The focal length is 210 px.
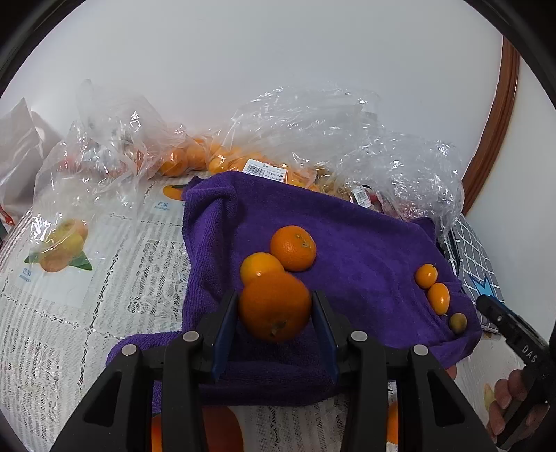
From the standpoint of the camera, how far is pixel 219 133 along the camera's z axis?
282 mm

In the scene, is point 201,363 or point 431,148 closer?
point 201,363

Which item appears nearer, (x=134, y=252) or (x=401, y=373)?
(x=401, y=373)

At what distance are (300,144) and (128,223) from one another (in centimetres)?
26.8

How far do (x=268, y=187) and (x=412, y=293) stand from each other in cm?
21.6

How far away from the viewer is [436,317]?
0.195 metres

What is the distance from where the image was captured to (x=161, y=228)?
186mm

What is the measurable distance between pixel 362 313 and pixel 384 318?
0.027 m

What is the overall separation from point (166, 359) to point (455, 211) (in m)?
0.452

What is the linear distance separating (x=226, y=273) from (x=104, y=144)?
20.6 cm

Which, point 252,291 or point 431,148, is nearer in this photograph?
point 252,291

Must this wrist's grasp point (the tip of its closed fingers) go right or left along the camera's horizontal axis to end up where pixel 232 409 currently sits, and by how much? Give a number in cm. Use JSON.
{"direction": "left", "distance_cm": 2.5}

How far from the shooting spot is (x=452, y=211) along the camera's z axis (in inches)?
11.60

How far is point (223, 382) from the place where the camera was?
0.085m

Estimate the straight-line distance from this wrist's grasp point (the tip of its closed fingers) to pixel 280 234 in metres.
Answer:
0.067

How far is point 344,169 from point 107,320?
0.360 metres

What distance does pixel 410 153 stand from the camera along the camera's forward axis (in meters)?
0.293

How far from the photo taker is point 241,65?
26.0 centimetres

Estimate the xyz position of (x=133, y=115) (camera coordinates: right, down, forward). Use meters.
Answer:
(-0.125, -0.111, 0.134)

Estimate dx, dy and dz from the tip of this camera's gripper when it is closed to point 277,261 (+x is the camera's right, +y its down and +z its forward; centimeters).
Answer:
(0.2, -2.0, 2.6)

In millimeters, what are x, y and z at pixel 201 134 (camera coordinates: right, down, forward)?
(-115, -168, 293)

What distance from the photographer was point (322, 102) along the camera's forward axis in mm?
293

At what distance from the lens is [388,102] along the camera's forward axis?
1.067ft

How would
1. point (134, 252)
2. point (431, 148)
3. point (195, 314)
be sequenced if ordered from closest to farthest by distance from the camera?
point (195, 314) < point (134, 252) < point (431, 148)

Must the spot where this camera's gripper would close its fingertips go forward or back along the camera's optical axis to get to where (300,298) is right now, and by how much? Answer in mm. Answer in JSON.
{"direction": "back", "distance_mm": 23}

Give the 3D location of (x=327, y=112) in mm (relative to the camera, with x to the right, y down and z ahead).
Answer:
(88, -216, 303)

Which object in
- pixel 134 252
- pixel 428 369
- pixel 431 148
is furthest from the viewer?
pixel 431 148
